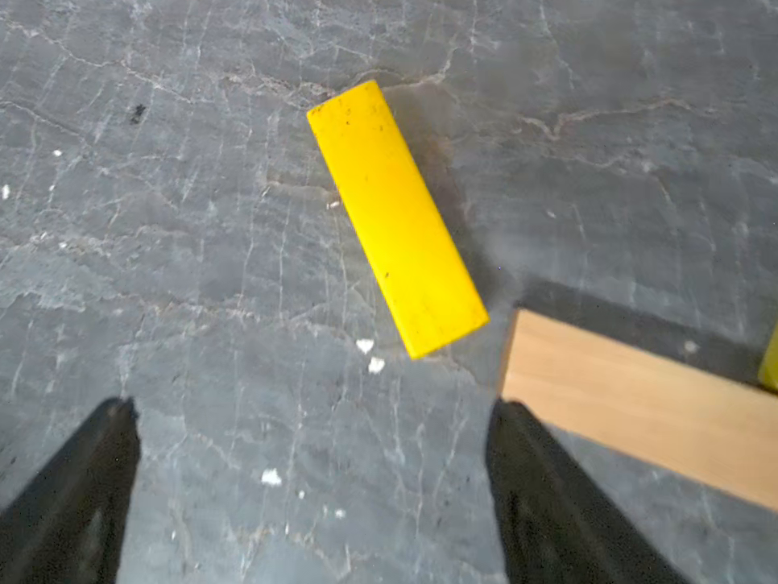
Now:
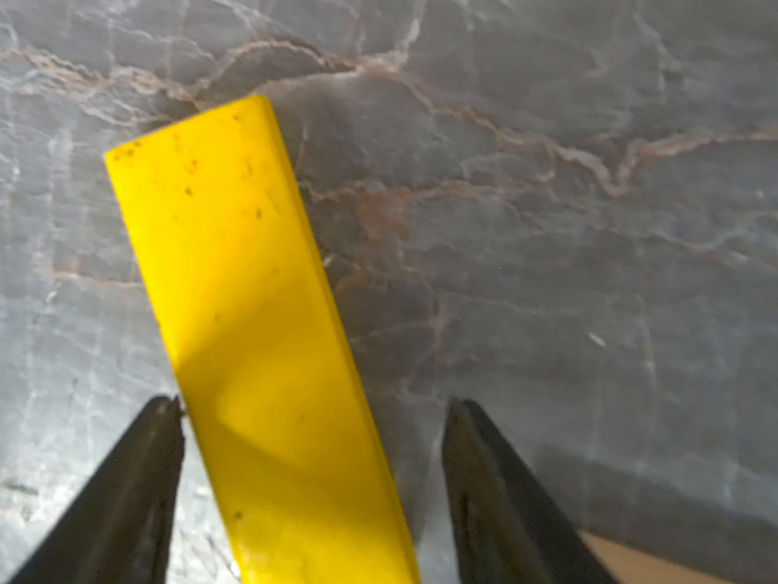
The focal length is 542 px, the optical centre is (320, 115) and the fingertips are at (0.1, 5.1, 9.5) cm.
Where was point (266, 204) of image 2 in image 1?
[384, 123]
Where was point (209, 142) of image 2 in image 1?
[355, 100]
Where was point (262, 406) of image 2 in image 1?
[392, 221]
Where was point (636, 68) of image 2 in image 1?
[559, 79]
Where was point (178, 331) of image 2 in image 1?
[344, 183]
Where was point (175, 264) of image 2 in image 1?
[339, 152]
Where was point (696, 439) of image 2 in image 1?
[610, 268]
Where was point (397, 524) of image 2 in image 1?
[471, 285]
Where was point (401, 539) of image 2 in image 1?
[474, 292]
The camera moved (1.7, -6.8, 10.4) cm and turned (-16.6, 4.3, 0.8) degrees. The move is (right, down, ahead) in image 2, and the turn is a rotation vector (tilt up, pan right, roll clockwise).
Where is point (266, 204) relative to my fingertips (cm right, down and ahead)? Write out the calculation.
Match in image 1: (384, 123)
Lens distortion: small
Without the rotation = (384, 123) rotated by (16.6, -4.3, -0.8) degrees = (343, -38)
Parallax in y = -38 - 204 = -242 px
Pixels from centre = -38 - 115 = -153 px
Depth = (focal length * move down - pixels from centre * move ahead) / parallax = (542 * (-6.8) - (-153) * 10.4) / (-242) = (-3685.6 - (-1591.2)) / (-242) = -2094.4 / (-242) = 8.7 cm
Right of the camera = (x - centre x) * depth / focal length = (266 - 320) * 8.7 / 542 = -0.9 cm
Down from the camera = (y - centre y) * depth / focal length = (204 - 115) * 8.7 / 542 = 1.4 cm
Offset = (right, down, depth) - fingertips = (-0.9, 1.4, 8.7) - (0.1, 5.1, 9.5) = (-1.0, -3.7, -0.8) cm
Between the fingers? no
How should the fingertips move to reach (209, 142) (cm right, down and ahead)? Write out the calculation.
Match in image 1: (355, 100)
Lens distortion: small
Without the rotation = (355, 100) rotated by (16.6, -4.3, -0.8) degrees = (313, -63)
Parallax in y = -63 - 142 = -205 px
Pixels from centre = -63 - 115 = -178 px
Depth = (focal length * move down - pixels from centre * move ahead) / parallax = (542 * (-6.8) - (-178) * 10.4) / (-205) = (-3685.6 - (-1851.2)) / (-205) = -1834.4 / (-205) = 8.9 cm
Right of the camera = (x - centre x) * depth / focal length = (209 - 320) * 8.9 / 542 = -1.8 cm
Down from the camera = (y - centre y) * depth / focal length = (142 - 115) * 8.9 / 542 = 0.4 cm
Offset = (right, down, depth) - fingertips = (-1.8, 0.4, 8.9) - (0.1, 5.1, 9.5) = (-1.9, -4.7, -0.6) cm
Between the fingers? no
